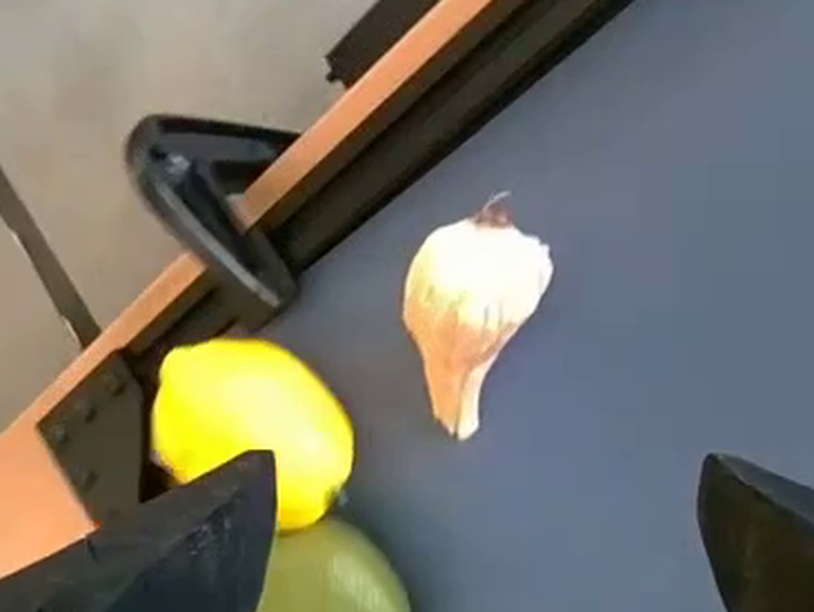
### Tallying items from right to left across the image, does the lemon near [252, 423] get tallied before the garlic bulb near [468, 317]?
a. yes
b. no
b

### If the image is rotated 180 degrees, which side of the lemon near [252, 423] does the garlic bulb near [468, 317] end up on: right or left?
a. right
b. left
b

